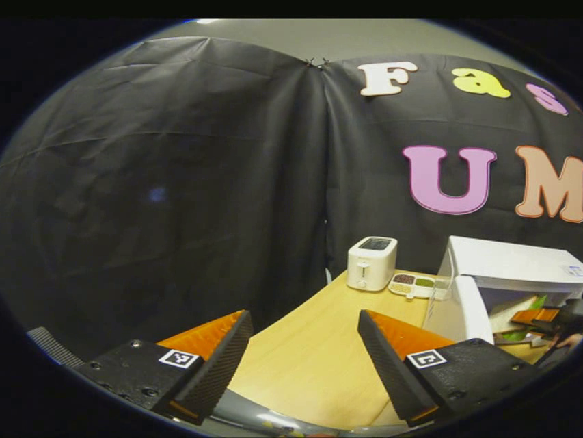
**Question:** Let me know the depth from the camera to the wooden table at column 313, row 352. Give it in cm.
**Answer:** 37.2 centimeters

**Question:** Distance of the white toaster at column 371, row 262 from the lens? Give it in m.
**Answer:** 0.588 meters

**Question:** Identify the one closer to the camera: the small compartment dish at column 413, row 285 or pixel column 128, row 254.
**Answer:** Pixel column 128, row 254

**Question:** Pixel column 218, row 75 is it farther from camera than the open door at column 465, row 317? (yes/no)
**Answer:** Yes

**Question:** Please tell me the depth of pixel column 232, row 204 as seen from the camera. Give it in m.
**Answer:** 0.598 meters

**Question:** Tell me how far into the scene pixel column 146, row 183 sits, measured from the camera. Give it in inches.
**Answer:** 16.9 inches

